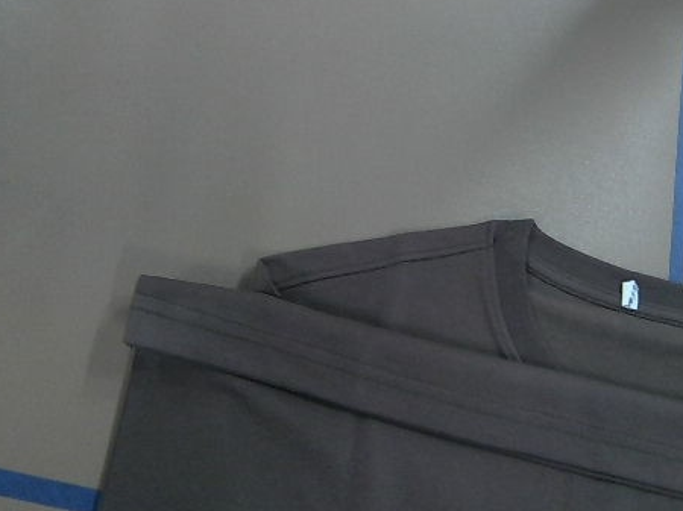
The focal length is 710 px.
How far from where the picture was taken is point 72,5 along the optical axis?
0.359m

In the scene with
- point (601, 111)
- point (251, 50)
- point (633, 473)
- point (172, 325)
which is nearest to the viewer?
point (172, 325)

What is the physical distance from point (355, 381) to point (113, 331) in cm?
11.1

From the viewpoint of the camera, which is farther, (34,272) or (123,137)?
(123,137)

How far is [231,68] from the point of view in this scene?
1.199 ft

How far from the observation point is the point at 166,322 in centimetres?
31.8

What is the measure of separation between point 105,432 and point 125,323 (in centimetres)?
4.7

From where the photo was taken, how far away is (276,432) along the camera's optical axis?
1.046 ft

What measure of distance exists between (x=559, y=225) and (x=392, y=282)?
100 mm

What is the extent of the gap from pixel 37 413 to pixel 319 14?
9.56 inches

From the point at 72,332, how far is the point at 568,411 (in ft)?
0.772

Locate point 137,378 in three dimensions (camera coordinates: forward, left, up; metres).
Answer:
(0.316, 0.089, -0.054)

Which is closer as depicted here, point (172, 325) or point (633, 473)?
point (172, 325)

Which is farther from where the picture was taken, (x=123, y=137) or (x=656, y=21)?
(x=656, y=21)

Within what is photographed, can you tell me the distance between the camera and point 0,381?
0.307 m

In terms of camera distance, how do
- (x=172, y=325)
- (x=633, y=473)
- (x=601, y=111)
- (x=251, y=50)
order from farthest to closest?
(x=601, y=111) → (x=251, y=50) → (x=633, y=473) → (x=172, y=325)

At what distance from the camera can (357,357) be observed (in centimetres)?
32.9

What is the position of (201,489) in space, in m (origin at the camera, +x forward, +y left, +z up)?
(0.307, 0.060, -0.100)

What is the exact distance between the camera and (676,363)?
36.3cm

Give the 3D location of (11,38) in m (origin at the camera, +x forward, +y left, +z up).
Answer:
(0.348, 0.161, 0.106)

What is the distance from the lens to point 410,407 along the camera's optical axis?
0.330 meters

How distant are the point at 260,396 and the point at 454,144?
0.546ft

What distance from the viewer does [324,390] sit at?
32.4cm
